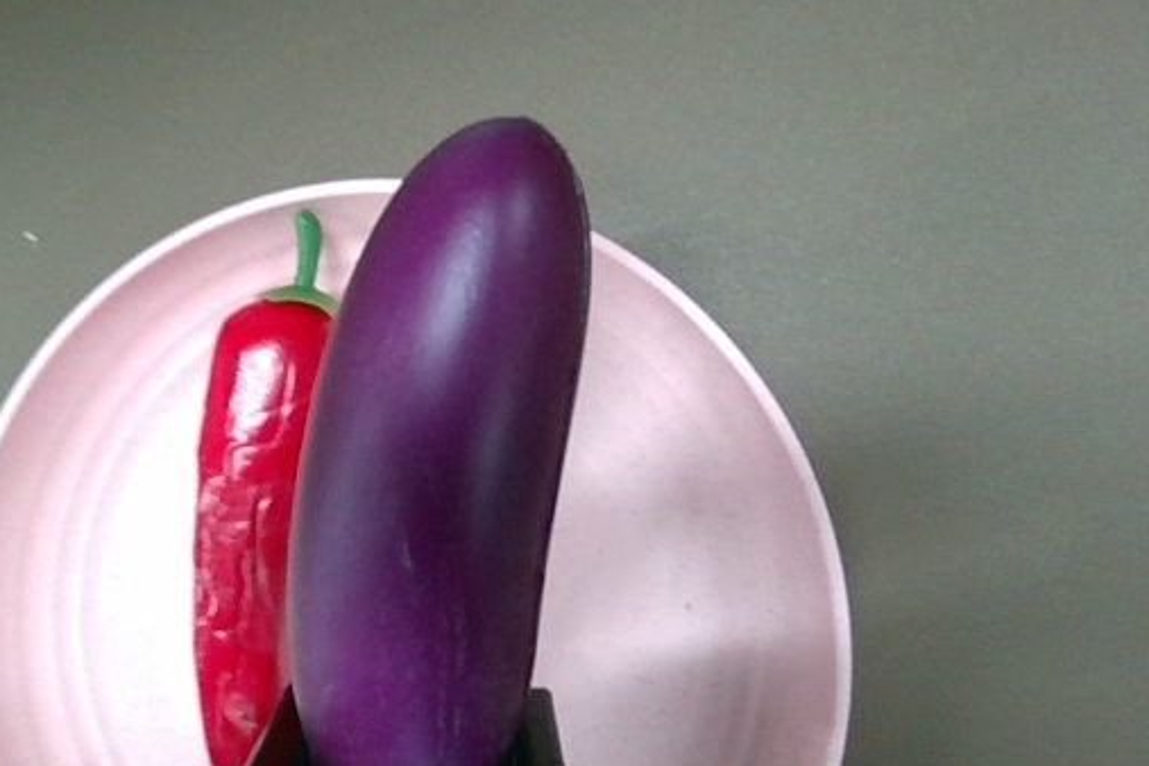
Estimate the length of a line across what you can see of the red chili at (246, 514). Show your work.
Real size: about 10.8 cm
Opposite edges: (210, 757), (280, 288)
Size in pixels = sqrt((280 - 210)^2 + (757 - 288)^2) = 474 px
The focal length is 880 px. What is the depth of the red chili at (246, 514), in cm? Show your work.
Distance = focal length * real size / size in pixels = 880 * 10.8 / 474 = 20.1 cm
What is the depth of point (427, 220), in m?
0.12
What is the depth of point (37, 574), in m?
0.21
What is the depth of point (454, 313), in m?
0.11
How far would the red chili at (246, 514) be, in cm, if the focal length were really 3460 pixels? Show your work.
Distance = focal length * real size / size in pixels = 3460 * 10.8 / 474 = 78.8 cm
